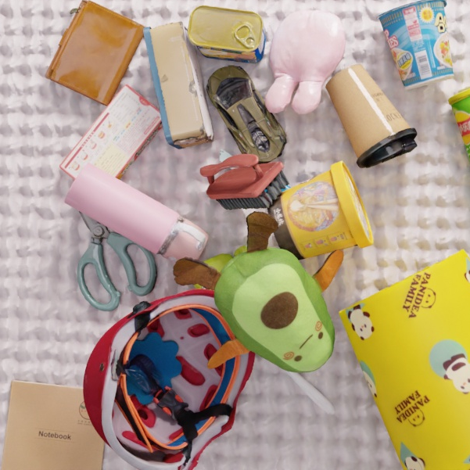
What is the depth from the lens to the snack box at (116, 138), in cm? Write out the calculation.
Opposite edges: (140, 94), (72, 179)
Actual size across the view ≈ 15.8 cm
Apparent size = √((140 − 72)² + (179 − 94)²) = 109 px
Focal length ≈ 720 px
Distance = focal length × actual size ÷ apparent size = 720 × 15.8 ÷ 109 = 104.4 cm
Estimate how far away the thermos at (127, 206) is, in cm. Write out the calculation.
Opposite edges: (73, 181), (202, 253)
Actual size across the view ≈ 20.4 cm
Apparent size = √((202 − 73)² + (253 − 181)²) = 148 px
Distance = focal length × actual size ÷ apparent size = 720 × 20.4 ÷ 148 = 99.2 cm
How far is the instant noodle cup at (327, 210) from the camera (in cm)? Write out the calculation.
Opposite edges: (274, 235), (362, 202)
Actual size across the view ≈ 12.6 cm
Apparent size = √((362 − 274)² + (235 − 202)²) = 94 px
Distance = focal length × actual size ÷ apparent size = 720 × 12.6 ÷ 94 = 96.5 cm
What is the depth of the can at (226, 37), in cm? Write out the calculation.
Opposite edges: (187, 29), (265, 39)
Actual size across the view ≈ 11.2 cm
Apparent size = √((265 − 187)² + (39 − 29)²) = 79 px
Distance = focal length × actual size ÷ apparent size = 720 × 11.2 ÷ 79 = 102.1 cm
